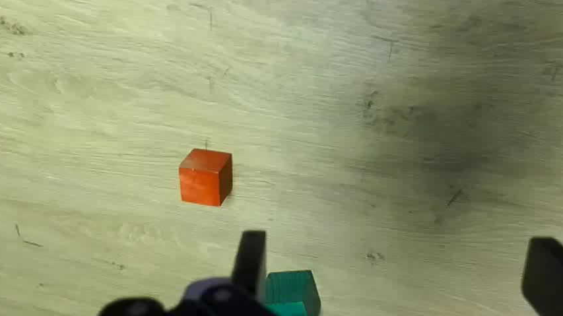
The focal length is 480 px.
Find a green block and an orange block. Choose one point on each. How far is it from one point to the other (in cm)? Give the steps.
Green block: at (287, 293), depth ≈ 51.2 cm
Orange block: at (208, 164), depth ≈ 45.0 cm
Offset across the image ≈ 15.0 cm
Depth offset = 51.2 − 45.0 = 6.2 cm
Distance = √(offset across the image² + depth offset²) = √(15.0² + 6.2²) = 16.2 cm
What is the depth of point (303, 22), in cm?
38.9
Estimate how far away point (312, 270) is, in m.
0.53
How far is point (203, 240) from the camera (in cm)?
53.5
